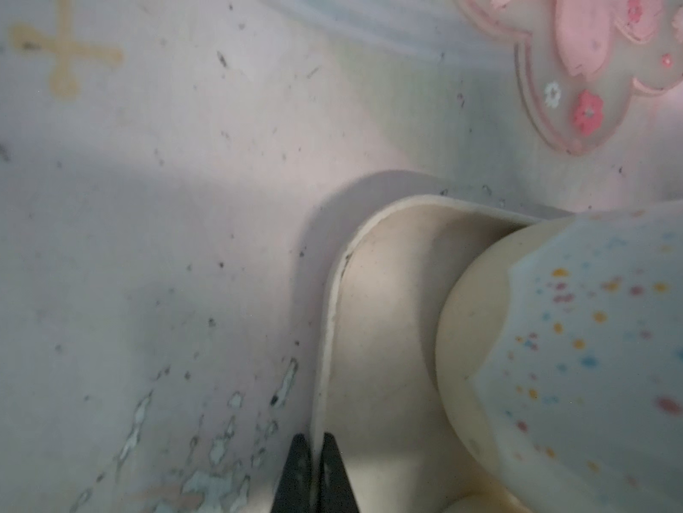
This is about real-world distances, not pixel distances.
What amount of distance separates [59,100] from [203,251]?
5.0cm

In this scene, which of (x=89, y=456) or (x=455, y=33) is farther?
(x=455, y=33)

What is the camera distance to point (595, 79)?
146mm

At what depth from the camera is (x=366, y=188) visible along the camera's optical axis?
0.102 meters

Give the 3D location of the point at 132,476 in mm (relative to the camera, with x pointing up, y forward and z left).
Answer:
(-60, 75, 61)

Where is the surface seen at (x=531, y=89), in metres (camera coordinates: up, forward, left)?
(0.064, 0.132, -0.078)

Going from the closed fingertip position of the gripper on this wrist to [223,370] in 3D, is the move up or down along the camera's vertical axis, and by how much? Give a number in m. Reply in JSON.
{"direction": "up", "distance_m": 0.022}

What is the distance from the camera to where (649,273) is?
0.068m

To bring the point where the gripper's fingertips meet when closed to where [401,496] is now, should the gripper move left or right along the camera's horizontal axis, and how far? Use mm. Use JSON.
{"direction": "right", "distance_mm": 31}

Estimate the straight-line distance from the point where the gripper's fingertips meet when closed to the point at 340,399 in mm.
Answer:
14

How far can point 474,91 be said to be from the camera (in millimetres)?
120

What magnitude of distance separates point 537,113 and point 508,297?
91 mm

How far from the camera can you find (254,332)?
0.288ft

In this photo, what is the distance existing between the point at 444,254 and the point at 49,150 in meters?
0.123

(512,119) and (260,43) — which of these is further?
(512,119)

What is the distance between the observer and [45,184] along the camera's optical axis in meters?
0.068

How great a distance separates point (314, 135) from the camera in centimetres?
9.5

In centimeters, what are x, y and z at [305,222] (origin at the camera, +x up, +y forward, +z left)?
(1.0, 9.4, 1.2)

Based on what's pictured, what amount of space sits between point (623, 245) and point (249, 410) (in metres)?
0.108

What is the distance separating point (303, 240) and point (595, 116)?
14.9 cm

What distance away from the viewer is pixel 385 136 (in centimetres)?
10.5

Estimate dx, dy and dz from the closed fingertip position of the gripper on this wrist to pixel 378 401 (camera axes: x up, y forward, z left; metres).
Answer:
(0.008, 0.008, -0.022)

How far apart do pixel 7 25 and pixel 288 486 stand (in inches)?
4.96

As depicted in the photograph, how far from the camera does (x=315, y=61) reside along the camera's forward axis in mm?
95
